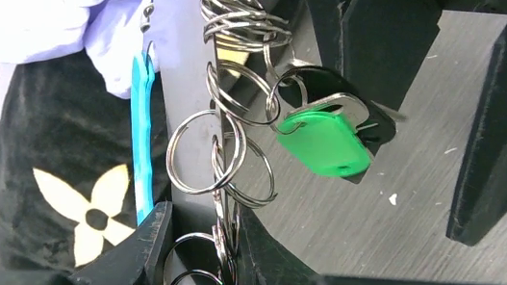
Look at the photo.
the green tag est. width ... 2.2cm
